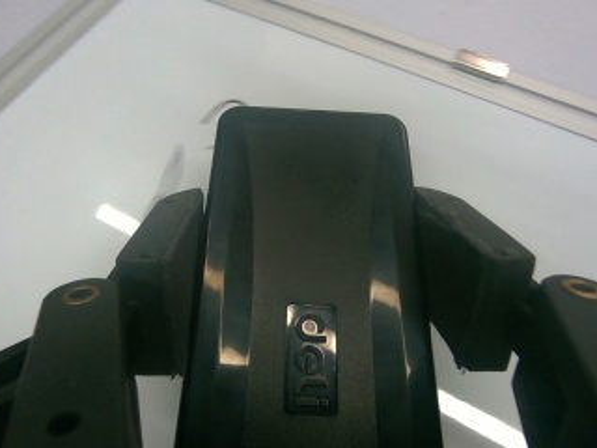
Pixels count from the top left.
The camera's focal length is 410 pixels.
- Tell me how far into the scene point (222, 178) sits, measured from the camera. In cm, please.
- 9.0 cm
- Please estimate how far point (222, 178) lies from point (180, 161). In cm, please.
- 5.3 cm
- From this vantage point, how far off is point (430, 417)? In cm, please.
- 7.3 cm
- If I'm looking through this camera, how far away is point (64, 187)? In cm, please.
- 13.0 cm
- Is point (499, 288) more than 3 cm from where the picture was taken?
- yep
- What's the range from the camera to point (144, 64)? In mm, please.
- 155 mm
